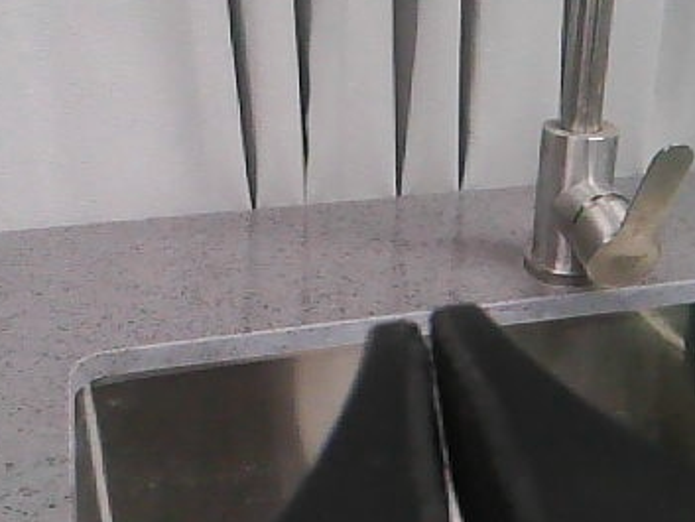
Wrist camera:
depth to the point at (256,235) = 63.5 centimeters.
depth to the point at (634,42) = 68.7 centimeters.
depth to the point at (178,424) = 51.7 centimeters.
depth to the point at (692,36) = 70.8 centimeters.
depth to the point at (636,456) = 8.1 centimeters.
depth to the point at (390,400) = 9.9 centimeters.
